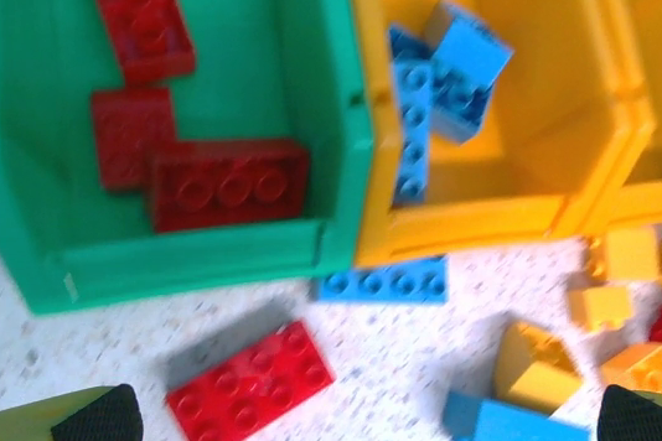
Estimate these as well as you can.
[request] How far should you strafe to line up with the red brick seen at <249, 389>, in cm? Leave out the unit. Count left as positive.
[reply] 4.9
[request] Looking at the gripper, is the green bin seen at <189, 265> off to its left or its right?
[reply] left
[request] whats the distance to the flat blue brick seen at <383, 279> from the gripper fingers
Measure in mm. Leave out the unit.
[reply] 129
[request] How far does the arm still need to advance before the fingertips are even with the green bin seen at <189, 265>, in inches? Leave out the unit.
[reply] 3.4
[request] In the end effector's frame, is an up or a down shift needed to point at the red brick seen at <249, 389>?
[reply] down
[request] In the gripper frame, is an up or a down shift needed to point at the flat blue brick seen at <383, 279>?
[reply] down
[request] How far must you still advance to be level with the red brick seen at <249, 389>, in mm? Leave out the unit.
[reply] 79
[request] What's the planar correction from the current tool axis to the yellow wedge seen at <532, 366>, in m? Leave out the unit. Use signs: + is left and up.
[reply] (-0.078, -0.087)
